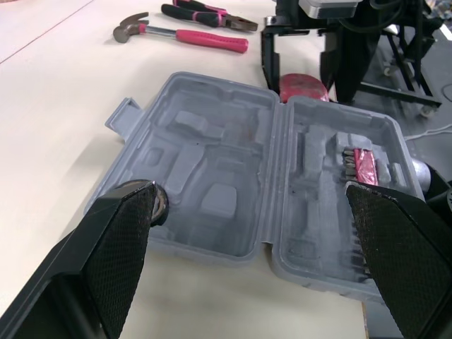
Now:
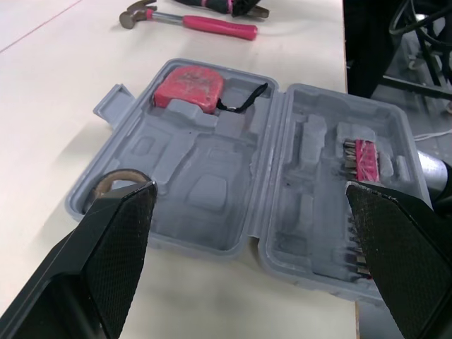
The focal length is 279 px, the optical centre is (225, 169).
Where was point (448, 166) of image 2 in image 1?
[430, 167]
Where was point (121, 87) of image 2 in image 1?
[131, 100]
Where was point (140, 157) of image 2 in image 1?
[152, 168]
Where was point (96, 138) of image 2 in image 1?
[105, 149]
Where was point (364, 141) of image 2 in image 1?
[362, 150]
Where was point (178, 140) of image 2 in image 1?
[187, 152]
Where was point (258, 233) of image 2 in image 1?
[271, 239]
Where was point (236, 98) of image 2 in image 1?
[238, 110]
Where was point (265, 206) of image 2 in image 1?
[276, 214]
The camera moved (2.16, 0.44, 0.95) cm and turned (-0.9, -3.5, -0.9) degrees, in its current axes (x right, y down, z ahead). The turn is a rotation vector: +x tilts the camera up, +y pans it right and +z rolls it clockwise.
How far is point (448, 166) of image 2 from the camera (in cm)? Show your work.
Same point in image 1: (430, 167)
Lens distortion: too large to triangulate
Depth ≈ 32.7 cm
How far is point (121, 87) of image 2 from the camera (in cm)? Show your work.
Same point in image 1: (131, 100)
Lens distortion: small
With the camera's turn undone = (131, 100) rotated by (0.9, 3.5, 0.9) degrees = (150, 95)
Parallax in x = 150 − 121 = 29 px
Pixels from centre = 150 − 225 = -75 px
Depth = (focal length × move right − pixels from centre × move ahead) / parallax = (279 × 2.16 − (-75) × 0.95) / 29 = (602.64 − (-71.25)) / 29 = 673.89 / 29 = 23.2 cm
